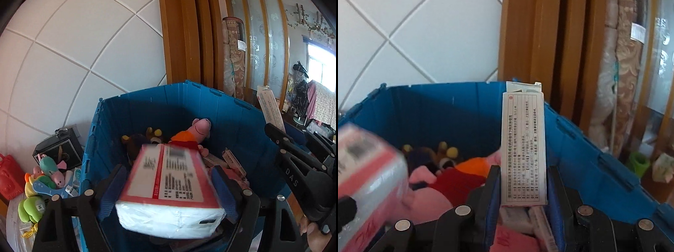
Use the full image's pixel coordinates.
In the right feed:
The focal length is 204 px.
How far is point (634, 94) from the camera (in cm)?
104.3
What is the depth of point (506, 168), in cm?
11.0
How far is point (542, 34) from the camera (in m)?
0.706
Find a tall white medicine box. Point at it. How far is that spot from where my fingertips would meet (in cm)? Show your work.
Where the fingertips would meet: at (525, 174), depth ≈ 12.9 cm
Tall white medicine box: at (524, 137), depth ≈ 11.8 cm
Ahead = object depth - fingertip depth = 11.8 - 12.9 = -1.1 cm
Right of the fingertips ≈ -0.1 cm
Down from the fingertips ≈ -2.5 cm
Straight-line distance = sqrt(ahead^2 + right^2 + down^2) = sqrt((-1.1)^2 + (-0.1)^2 + (-2.5)^2) = 2.7 cm
